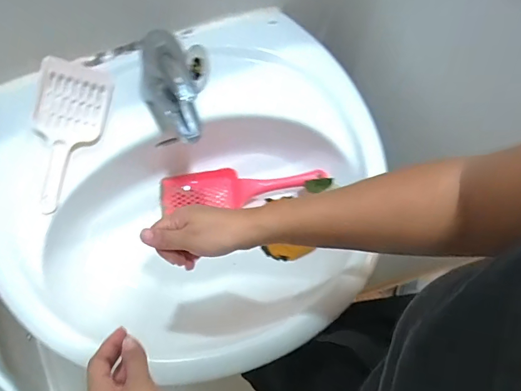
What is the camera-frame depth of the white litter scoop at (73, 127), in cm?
51.7
